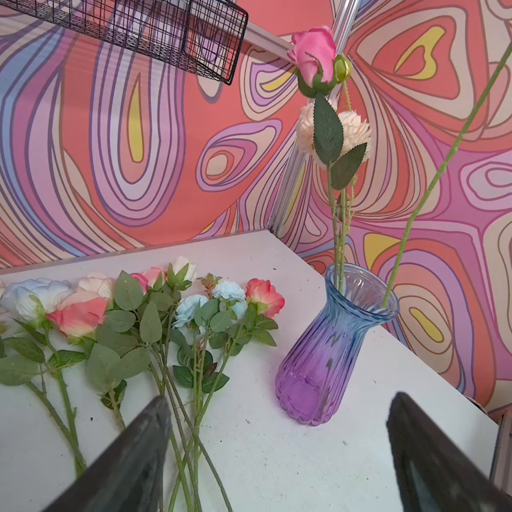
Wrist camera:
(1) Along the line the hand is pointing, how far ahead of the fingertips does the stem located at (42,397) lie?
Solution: 17.9 centimetres
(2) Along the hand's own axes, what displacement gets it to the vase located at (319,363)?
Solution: 6.1 centimetres to the right; 22.3 centimetres down; 22.8 centimetres forward
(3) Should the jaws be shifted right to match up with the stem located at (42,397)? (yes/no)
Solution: no
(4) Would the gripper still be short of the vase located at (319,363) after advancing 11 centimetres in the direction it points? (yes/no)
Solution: yes
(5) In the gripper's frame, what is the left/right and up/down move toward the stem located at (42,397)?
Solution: 28.1 centimetres to the left; 22.0 centimetres down
